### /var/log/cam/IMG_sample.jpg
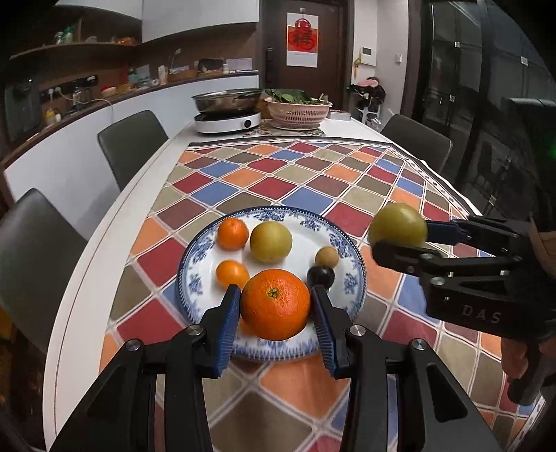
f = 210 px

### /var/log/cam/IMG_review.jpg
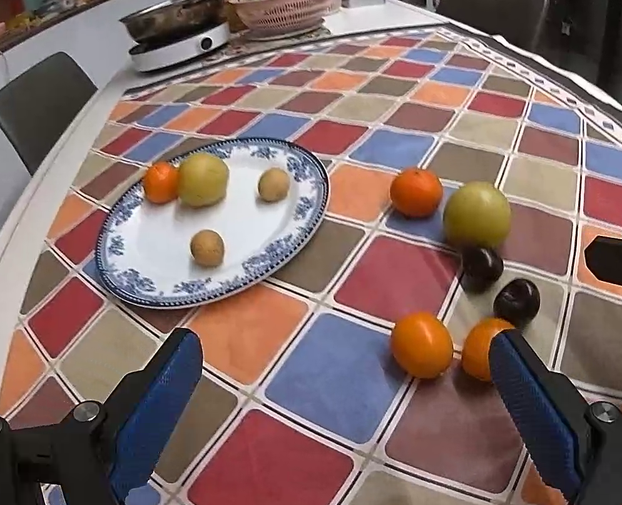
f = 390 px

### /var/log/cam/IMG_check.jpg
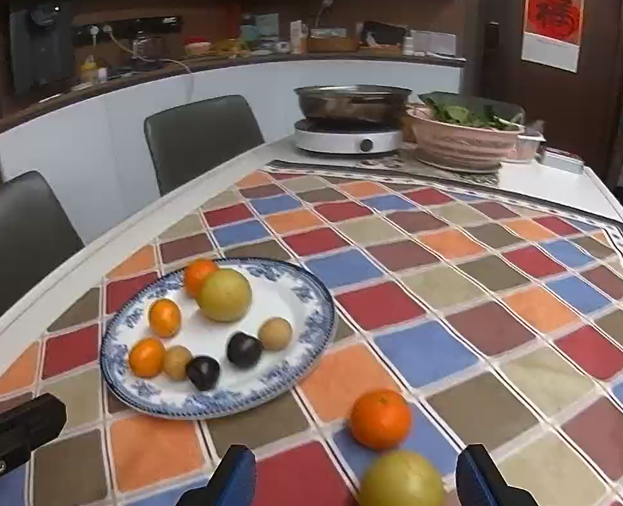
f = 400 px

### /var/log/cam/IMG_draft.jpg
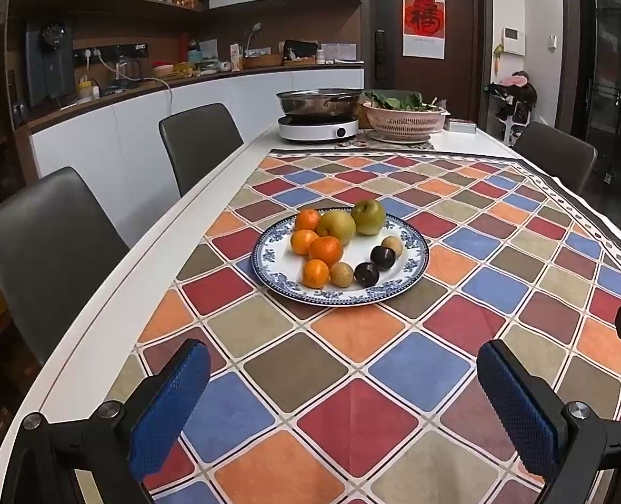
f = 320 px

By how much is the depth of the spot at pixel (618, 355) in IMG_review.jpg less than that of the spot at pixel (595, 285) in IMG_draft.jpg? 13.2 centimetres
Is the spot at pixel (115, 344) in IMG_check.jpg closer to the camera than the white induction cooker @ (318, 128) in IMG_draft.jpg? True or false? True
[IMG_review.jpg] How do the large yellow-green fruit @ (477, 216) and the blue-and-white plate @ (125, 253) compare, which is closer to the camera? The large yellow-green fruit
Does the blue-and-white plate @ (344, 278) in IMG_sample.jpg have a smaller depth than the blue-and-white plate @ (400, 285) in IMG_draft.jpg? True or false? True
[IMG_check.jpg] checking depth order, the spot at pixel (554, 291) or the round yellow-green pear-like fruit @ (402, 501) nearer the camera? The round yellow-green pear-like fruit @ (402, 501)
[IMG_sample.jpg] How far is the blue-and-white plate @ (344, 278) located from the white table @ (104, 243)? 37.1 centimetres
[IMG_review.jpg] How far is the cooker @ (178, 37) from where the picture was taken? 71.1 centimetres
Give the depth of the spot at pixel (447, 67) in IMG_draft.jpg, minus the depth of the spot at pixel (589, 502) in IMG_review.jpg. 200.2 centimetres
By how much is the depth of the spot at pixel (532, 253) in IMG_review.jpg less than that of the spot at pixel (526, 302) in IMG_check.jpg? 12.8 centimetres
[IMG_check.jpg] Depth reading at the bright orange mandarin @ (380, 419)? 22.3 centimetres
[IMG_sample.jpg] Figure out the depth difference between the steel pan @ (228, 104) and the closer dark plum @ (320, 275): 37.6 centimetres
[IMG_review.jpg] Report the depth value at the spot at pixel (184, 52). 70.5 centimetres
